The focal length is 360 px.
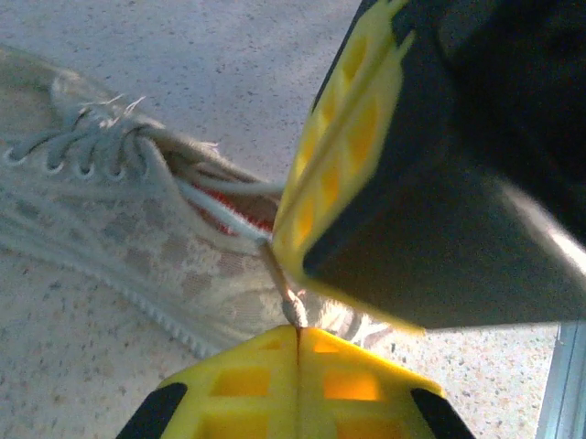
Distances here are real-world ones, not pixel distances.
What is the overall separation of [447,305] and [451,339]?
0.622ft

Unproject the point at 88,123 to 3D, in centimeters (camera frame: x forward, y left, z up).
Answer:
(16.3, 9.5, 4.4)

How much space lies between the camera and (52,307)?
0.169 metres

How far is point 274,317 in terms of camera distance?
14.1cm

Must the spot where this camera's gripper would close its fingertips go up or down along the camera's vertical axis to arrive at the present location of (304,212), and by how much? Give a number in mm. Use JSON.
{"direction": "up", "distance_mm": 36}

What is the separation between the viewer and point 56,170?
5.95 inches

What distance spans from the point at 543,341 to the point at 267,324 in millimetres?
216

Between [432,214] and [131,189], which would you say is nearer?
[432,214]

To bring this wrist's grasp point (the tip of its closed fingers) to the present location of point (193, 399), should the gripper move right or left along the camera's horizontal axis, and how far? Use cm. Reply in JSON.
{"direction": "left", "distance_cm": 1.8}

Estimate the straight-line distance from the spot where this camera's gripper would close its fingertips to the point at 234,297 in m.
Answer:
0.052

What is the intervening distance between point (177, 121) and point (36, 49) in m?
0.106

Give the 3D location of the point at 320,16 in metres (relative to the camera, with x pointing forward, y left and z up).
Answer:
(0.370, -0.029, 0.212)

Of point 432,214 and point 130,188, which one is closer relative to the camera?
point 432,214

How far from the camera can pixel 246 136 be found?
258 millimetres

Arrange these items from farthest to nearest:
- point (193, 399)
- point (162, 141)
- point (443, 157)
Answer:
point (162, 141), point (193, 399), point (443, 157)

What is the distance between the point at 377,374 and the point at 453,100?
0.054 meters

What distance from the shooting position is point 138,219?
144 mm

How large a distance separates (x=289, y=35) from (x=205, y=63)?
0.327 ft

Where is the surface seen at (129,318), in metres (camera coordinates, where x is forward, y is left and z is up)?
(0.176, 0.081, -0.050)

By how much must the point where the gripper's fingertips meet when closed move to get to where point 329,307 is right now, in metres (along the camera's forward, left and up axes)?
(0.052, -0.013, -0.002)

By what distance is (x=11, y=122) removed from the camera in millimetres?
173

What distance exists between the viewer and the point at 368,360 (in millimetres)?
73

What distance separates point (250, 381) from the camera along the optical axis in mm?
72

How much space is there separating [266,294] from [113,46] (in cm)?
23.6

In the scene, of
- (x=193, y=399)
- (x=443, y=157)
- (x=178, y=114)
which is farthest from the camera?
(x=178, y=114)

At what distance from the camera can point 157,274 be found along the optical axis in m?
0.139
